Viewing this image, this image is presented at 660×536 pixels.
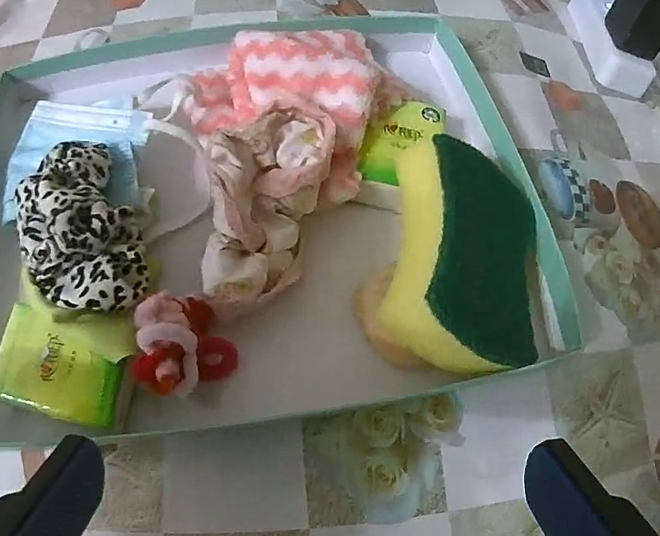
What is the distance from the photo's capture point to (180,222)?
248 mm

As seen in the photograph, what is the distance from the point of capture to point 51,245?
18.8cm

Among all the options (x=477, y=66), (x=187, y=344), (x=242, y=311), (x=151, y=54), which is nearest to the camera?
(x=187, y=344)

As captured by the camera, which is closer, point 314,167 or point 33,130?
point 314,167

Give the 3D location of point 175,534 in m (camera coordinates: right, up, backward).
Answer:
(-0.064, -0.111, -0.184)

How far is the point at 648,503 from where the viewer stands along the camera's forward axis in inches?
8.22

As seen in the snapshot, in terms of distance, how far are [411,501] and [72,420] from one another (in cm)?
14.9

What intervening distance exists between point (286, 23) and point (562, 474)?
0.947 ft

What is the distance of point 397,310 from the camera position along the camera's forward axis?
19.1 cm

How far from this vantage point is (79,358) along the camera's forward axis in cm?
19.2

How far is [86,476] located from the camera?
9.2 centimetres

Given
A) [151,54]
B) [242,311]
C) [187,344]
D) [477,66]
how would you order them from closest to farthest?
1. [187,344]
2. [242,311]
3. [151,54]
4. [477,66]

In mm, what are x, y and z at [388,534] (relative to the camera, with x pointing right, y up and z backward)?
(26, -113, -194)

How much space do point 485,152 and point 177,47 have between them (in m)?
0.199

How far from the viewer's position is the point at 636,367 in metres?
0.243

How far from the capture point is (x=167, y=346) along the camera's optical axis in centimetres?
18.3

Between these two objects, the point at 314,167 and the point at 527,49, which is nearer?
the point at 314,167

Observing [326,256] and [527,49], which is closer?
[326,256]

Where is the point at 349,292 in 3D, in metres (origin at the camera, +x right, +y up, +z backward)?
(0.010, -0.012, -0.243)

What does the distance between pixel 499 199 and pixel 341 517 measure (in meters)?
0.159

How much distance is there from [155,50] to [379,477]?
27.5cm

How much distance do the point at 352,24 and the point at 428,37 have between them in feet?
0.183

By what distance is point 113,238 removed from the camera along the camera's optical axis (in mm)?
203
